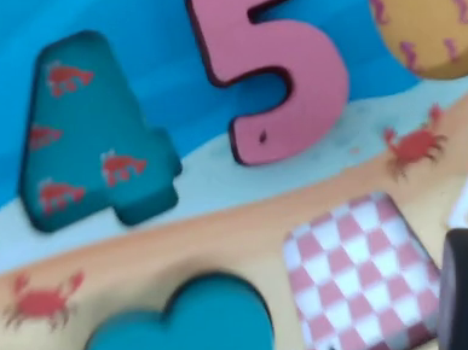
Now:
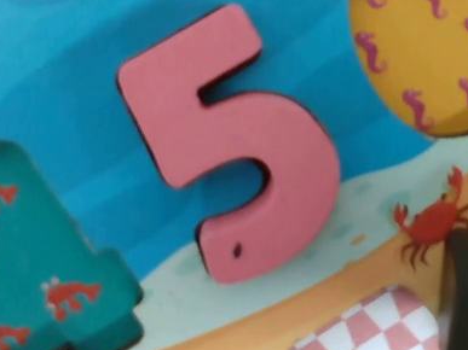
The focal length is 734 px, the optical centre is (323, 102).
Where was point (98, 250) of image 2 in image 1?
[151, 128]
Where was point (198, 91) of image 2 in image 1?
[249, 10]
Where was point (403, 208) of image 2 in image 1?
[392, 130]
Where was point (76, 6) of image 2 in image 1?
out of view
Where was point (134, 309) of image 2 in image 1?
[173, 180]
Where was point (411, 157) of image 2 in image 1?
[402, 91]
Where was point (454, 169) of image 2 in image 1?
[434, 105]
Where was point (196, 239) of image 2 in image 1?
[230, 129]
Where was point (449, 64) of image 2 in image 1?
[438, 25]
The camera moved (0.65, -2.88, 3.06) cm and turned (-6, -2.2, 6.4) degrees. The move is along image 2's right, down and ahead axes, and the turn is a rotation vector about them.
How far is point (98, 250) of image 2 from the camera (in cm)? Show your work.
Same point in image 1: (151, 128)
Lens distortion: small
Without the rotation = (151, 128) rotated by (6, 2.2, -6.4) degrees = (180, 69)
Disparity in y = 69 - 250 = -181 px
Pixels from centre = 69 - 102 = -33 px
Depth = (focal length × move down - pixels from centre × move ahead) / disparity = (734 × (-2.88) - (-33) × 3.06) / (-181) = (-2113.92 - (-100.98)) / (-181) = -2012.94 / (-181) = 11.1 cm
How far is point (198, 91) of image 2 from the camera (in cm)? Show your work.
Same point in image 1: (249, 10)
Lens distortion: small
Without the rotation = (249, 10) rotated by (6, 2.2, -6.4) degrees = (262, -61)
Disparity in y = -61 - 91 = -152 px
Pixels from centre = -61 - 102 = -163 px
Depth = (focal length × move down - pixels from centre × move ahead) / disparity = (734 × (-2.88) - (-163) × 3.06) / (-152) = (-2113.92 - (-498.78)) / (-152) = -1615.14 / (-152) = 10.6 cm
